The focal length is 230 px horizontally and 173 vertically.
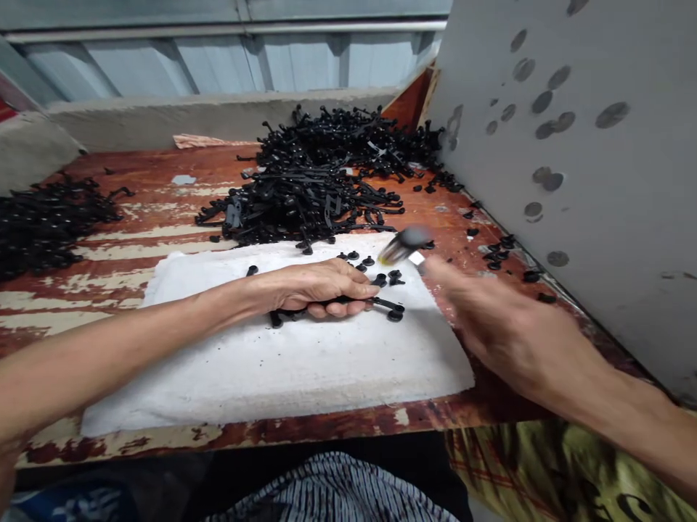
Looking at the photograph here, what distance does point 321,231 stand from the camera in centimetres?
33.3

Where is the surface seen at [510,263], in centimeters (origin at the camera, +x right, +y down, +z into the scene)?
(22.7, 0.4, 33.7)

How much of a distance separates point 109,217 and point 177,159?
0.298 m

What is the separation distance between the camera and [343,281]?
203 mm

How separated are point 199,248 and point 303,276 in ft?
0.832

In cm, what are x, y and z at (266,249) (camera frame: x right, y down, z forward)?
(-11.6, -2.3, 31.1)

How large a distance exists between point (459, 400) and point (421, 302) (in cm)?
11.9

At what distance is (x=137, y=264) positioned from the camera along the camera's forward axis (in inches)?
12.46

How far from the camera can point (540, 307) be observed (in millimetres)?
158

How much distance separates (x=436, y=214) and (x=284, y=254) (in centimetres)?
28.3

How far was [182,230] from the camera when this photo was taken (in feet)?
1.215

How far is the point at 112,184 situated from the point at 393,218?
0.617 m

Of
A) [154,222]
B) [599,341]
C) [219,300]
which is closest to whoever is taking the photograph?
[219,300]

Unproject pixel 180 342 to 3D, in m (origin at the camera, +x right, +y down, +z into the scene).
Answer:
(-0.128, 0.083, 0.162)

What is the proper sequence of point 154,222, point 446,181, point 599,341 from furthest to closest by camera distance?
point 446,181 > point 154,222 > point 599,341

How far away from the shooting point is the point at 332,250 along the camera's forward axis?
0.317m

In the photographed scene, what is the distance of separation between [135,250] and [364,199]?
400mm

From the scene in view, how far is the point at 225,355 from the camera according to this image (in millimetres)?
216

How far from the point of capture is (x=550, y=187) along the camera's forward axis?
0.303 meters

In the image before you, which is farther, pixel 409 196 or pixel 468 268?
pixel 409 196

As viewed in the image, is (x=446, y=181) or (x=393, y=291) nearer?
(x=393, y=291)

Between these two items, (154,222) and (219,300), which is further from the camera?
(154,222)

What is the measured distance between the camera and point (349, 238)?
0.332 meters
